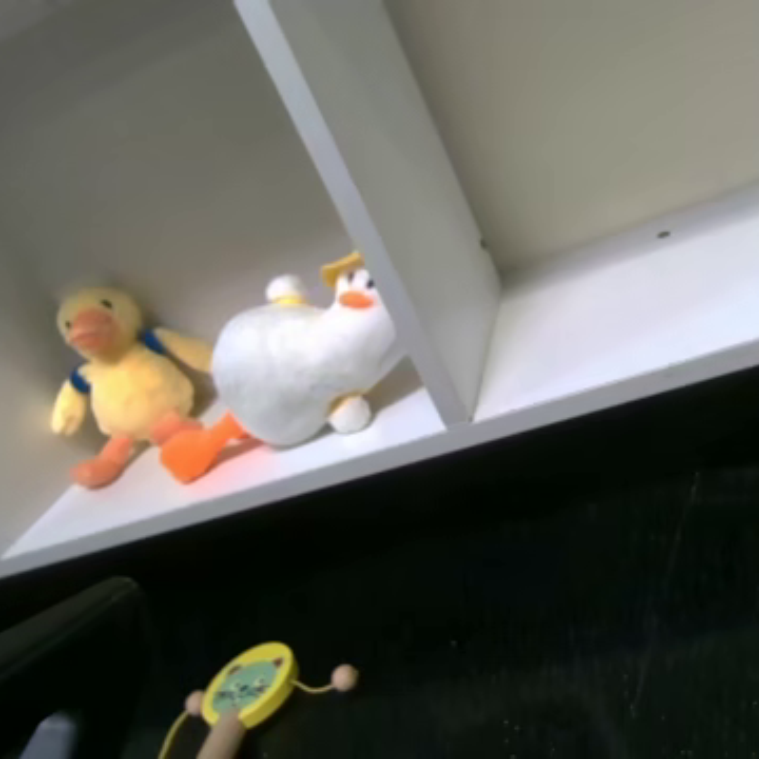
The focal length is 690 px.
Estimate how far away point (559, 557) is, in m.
0.355
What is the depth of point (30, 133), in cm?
44.1
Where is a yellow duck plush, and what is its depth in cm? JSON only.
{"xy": [129, 382], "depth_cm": 44.8}
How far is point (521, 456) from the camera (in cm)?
45.0
